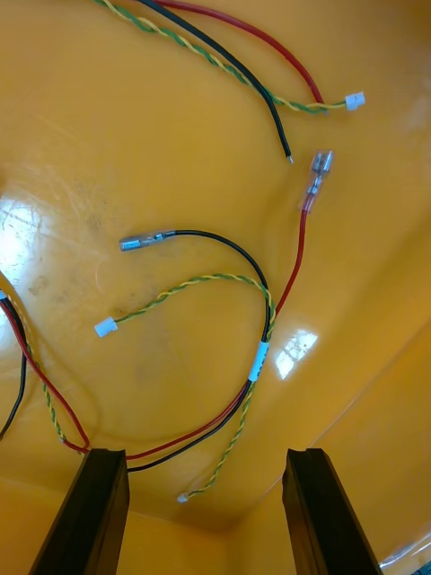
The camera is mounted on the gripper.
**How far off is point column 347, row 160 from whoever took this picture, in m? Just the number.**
0.133

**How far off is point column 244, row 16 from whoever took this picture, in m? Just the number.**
0.111

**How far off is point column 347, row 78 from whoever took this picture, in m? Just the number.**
0.121

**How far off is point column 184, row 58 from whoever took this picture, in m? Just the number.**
0.115

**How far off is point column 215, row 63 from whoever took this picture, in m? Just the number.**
0.115

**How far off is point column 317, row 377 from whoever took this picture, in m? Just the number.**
0.180

